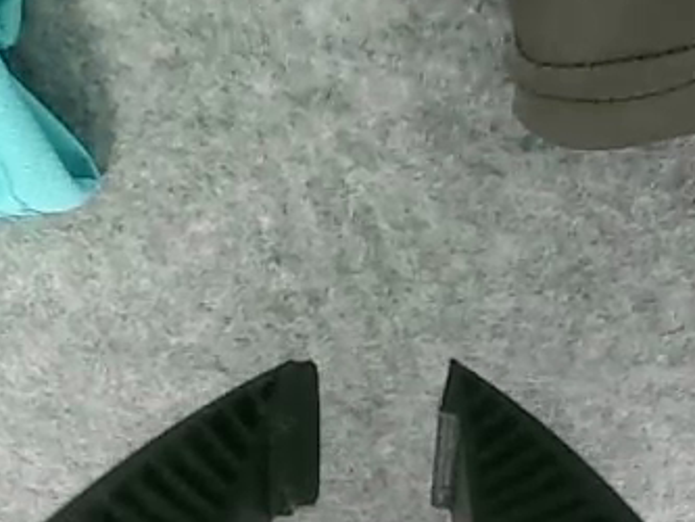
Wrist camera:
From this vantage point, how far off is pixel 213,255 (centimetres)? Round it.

Its depth is about 19 cm.

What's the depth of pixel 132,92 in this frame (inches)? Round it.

It's about 7 in away.

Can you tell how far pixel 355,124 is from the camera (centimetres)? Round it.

17 cm or so.

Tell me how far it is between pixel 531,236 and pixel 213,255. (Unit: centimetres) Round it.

Close to 6 cm.

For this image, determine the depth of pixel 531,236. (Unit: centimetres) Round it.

Somewhere near 18 cm.

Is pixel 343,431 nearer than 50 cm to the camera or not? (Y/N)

Y

